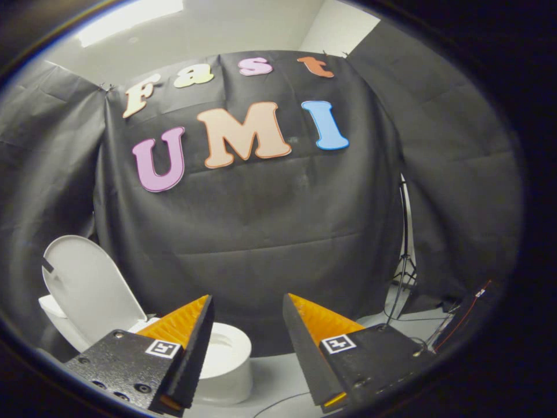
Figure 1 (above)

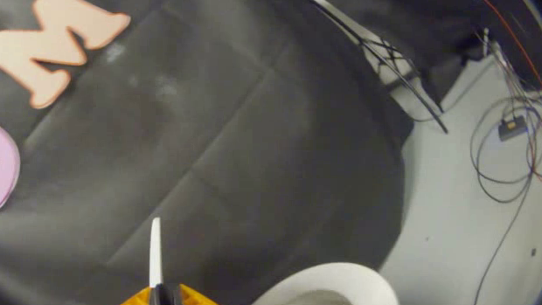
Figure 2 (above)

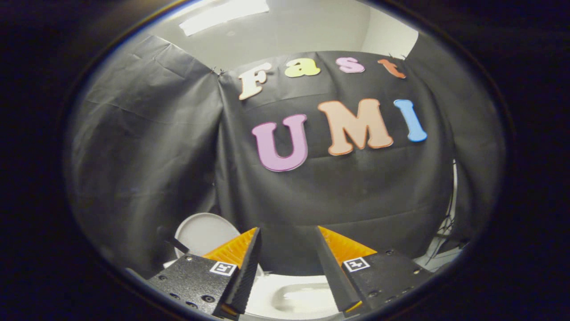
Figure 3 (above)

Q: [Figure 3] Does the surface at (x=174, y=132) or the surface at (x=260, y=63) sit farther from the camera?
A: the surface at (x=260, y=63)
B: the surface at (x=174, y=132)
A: A
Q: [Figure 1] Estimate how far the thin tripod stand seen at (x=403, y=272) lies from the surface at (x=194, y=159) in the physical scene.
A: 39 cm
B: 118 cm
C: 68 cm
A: B
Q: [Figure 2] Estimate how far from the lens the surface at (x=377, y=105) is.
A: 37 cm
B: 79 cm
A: B
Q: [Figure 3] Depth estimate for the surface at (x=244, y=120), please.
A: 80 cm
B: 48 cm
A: A
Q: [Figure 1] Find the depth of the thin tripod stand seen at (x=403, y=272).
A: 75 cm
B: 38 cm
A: A
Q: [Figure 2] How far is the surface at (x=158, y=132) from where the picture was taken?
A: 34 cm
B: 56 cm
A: B
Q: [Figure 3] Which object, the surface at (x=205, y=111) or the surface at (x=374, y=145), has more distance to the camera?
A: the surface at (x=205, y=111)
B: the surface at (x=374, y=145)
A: A
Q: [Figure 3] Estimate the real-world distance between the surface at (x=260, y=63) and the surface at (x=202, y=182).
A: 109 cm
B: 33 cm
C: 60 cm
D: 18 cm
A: A
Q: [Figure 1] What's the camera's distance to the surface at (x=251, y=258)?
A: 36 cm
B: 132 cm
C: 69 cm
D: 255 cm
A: C
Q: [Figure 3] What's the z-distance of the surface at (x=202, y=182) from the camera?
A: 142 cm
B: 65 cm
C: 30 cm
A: B
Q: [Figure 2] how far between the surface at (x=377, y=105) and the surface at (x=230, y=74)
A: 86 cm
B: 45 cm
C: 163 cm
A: B
